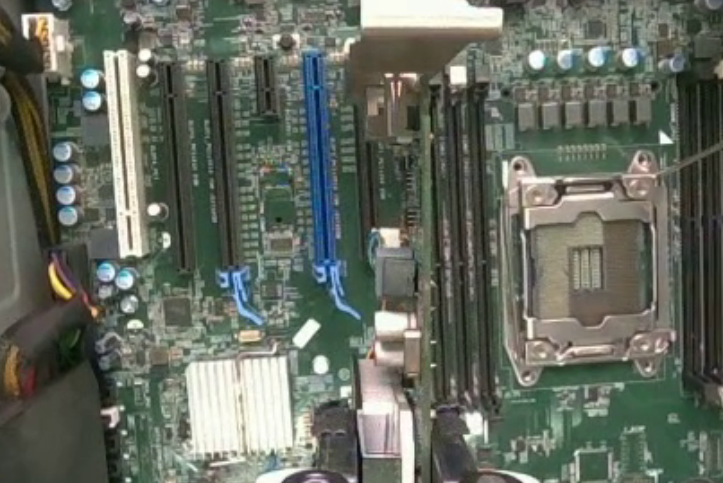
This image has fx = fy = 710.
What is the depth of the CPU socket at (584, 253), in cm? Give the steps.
Actual size ≈ 8.4 cm
Edge pixels: (580, 177), (590, 363)
Apparent size = √((590 - 580)² + (363 - 177)²) = 186 px
Distance = focal length · actual size / apparent size = 710 · 8.4 / 186 = 32.1 cm
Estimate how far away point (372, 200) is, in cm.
30.8
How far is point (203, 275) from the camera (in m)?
0.309
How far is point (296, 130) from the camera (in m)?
0.306
